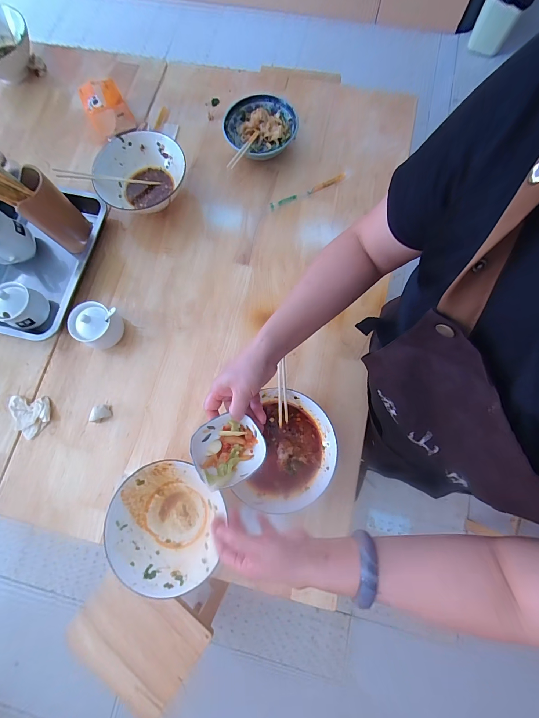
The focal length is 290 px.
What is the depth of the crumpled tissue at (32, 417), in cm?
60.0
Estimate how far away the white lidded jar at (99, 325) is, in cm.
59.6
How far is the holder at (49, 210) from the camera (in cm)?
61.8
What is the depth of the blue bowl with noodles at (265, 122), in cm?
70.1
